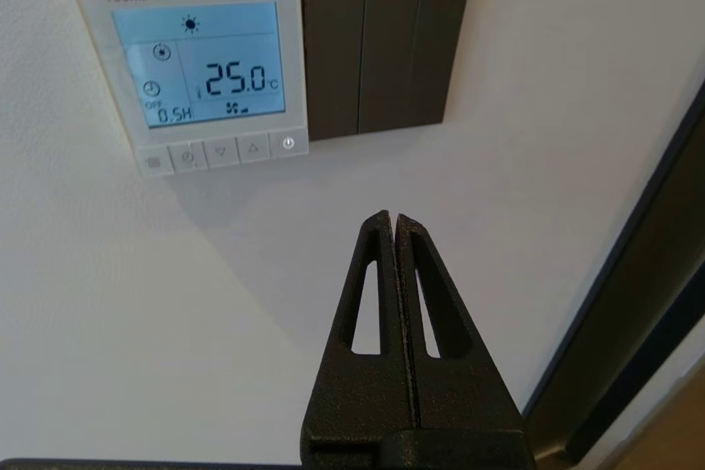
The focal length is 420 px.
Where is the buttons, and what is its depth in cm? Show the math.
Location: (221, 152)
Endpoints: (205, 155), (236, 150)
Span in pixels = sqrt((236 - 205)**2 + (155 - 150)**2) = 31 px
True span ~ 1.5 cm
Depth = focal length * true span / span in pixels = 420 * 1.5 / 31 = 20.3 cm
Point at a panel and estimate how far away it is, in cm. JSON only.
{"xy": [200, 65], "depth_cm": 17.6}
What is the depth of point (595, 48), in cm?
25.8
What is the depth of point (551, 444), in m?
0.927
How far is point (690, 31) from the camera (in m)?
0.277
